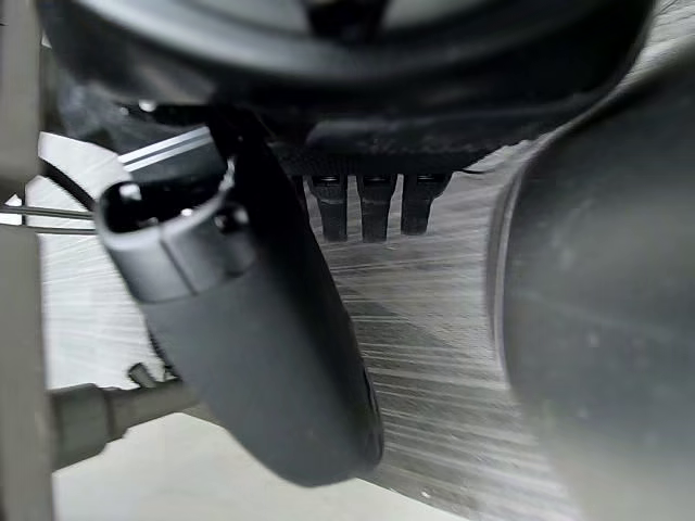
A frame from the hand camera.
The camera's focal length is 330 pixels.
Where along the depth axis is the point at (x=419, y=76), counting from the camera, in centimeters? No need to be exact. 5cm
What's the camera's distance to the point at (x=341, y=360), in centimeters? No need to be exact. 7cm
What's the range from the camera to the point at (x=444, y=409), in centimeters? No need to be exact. 62cm
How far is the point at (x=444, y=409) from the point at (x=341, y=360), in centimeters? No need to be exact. 63cm
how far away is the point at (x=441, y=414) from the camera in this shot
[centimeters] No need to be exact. 62cm
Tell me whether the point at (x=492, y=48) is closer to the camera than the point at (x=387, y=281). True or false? true
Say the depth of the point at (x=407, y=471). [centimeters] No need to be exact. 66cm
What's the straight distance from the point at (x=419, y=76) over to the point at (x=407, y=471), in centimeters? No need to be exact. 76cm
